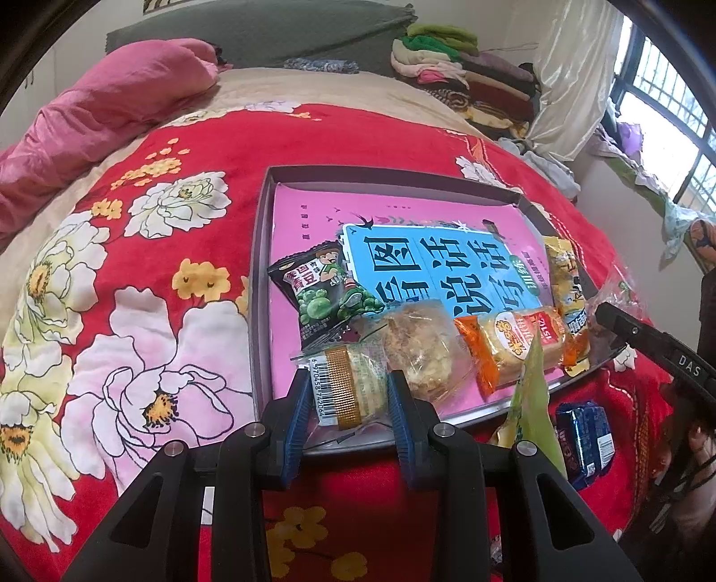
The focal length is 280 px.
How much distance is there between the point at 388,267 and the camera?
203 millimetres

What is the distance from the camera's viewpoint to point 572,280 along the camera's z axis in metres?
0.167

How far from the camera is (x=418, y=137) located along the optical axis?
16.43 inches

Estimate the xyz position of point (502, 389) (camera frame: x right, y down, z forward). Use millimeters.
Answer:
(93, 51, 148)

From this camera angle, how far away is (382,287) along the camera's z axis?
19.1 cm

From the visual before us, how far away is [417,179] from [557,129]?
1.639m

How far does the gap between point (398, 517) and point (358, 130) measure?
1.583 ft

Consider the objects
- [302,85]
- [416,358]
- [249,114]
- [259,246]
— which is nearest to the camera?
[416,358]

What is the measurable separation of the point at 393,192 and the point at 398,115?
458 millimetres

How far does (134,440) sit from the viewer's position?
0.308ft

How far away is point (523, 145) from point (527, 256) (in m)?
1.512

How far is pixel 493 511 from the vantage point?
0.370 feet

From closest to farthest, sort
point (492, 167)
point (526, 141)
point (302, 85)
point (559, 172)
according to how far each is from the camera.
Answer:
point (492, 167)
point (302, 85)
point (559, 172)
point (526, 141)

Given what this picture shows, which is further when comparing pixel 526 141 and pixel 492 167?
pixel 526 141

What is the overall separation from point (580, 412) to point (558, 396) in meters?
0.023

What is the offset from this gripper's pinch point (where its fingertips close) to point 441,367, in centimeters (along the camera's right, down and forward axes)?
(4.5, -0.4, 0.2)

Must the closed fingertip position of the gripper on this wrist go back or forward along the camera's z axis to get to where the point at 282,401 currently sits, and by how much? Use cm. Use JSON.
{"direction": "back", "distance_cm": 3.9}

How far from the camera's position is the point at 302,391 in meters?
0.097

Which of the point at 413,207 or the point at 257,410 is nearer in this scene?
the point at 257,410

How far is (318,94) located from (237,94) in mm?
238

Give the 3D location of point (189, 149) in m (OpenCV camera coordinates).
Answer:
(-0.219, -0.211, 0.278)

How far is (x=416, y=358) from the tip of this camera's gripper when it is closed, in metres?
0.033

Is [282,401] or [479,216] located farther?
[479,216]

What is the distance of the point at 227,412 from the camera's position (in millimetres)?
126

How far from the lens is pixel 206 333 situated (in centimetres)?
14.9

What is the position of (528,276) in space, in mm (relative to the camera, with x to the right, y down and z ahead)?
(172, -30, 230)

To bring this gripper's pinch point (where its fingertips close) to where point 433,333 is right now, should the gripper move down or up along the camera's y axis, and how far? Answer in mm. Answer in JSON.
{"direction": "up", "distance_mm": 21}
